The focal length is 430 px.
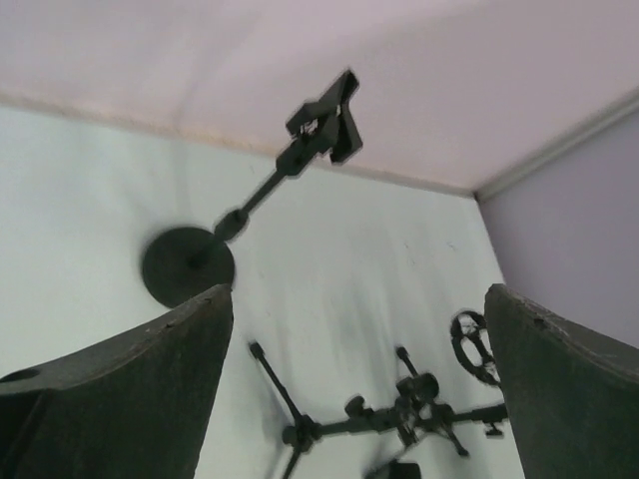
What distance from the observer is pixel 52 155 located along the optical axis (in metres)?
0.51

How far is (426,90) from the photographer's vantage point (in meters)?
0.64

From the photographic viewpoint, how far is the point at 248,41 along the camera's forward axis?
1.659 feet

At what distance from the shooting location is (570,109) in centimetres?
76.3

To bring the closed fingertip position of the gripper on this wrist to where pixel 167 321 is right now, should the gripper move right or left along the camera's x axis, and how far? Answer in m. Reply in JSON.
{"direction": "left", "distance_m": 0.051}

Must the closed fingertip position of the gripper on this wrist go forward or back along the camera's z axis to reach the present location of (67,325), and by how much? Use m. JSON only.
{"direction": "forward", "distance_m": 0.300}

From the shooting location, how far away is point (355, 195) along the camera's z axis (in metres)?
0.76

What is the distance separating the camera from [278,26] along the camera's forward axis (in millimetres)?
492

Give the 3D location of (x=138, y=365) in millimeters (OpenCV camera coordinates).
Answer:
(-36, 26, 90)

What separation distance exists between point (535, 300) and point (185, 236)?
754mm

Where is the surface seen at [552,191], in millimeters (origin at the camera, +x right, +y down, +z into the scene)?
(510, -106, 890)

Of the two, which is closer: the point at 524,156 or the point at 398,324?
the point at 398,324

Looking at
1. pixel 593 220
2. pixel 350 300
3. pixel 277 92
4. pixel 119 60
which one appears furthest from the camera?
pixel 593 220

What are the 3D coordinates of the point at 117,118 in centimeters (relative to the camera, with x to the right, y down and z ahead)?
(-25.6, -15.5, 57.6)

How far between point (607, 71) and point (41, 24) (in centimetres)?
79.2

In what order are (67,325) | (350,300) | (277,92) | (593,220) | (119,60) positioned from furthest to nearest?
1. (593,220)
2. (350,300)
3. (277,92)
4. (119,60)
5. (67,325)

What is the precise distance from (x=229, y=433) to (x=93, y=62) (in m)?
0.44

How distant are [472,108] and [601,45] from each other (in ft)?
0.68

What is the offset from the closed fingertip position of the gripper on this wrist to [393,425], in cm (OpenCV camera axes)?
(5.5, 15.1, 23.7)

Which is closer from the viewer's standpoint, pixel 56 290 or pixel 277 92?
pixel 56 290

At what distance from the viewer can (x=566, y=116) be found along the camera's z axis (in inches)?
30.69

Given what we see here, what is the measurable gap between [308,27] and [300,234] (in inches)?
11.25

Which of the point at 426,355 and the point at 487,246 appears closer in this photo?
the point at 426,355

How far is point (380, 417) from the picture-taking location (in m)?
0.39

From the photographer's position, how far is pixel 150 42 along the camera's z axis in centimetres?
48.6

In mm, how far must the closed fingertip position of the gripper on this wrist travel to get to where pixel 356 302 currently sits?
522

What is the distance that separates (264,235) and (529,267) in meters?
0.63
